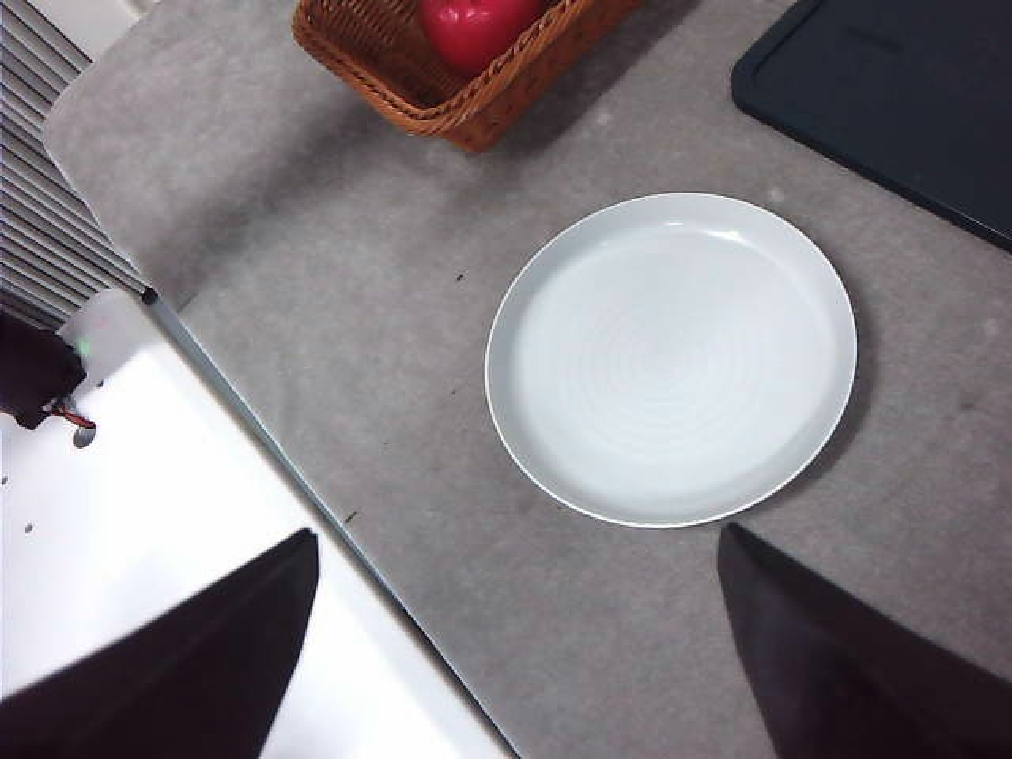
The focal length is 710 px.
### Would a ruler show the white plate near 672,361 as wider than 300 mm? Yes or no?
No

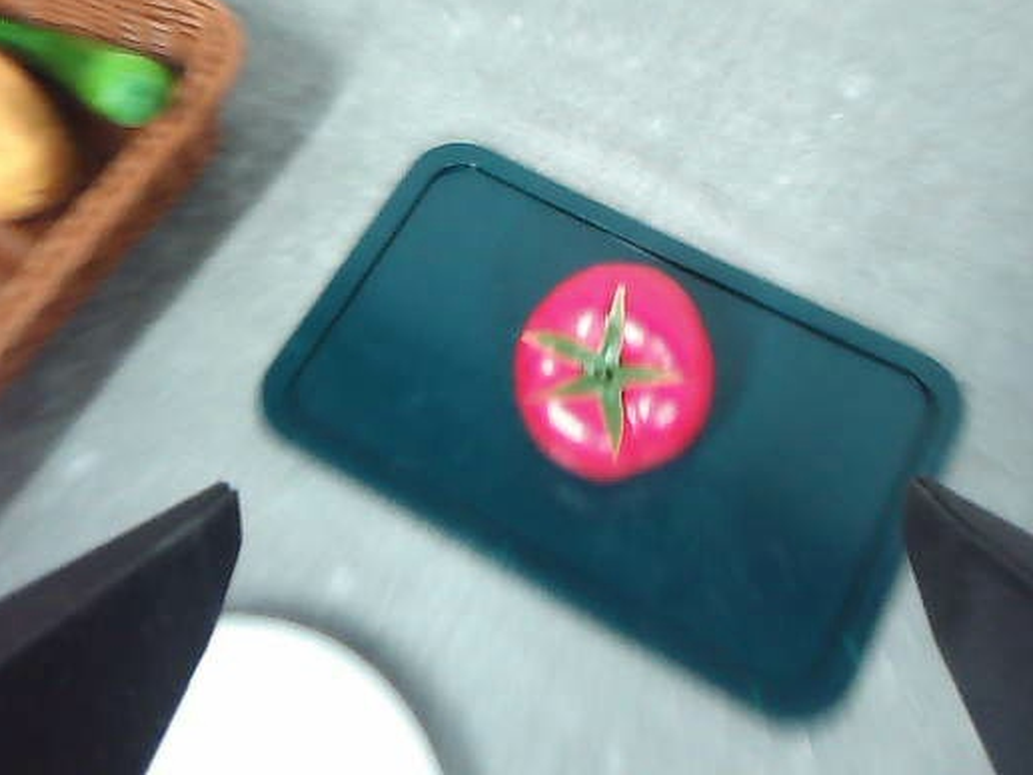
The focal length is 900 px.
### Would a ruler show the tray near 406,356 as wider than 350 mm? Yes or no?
No

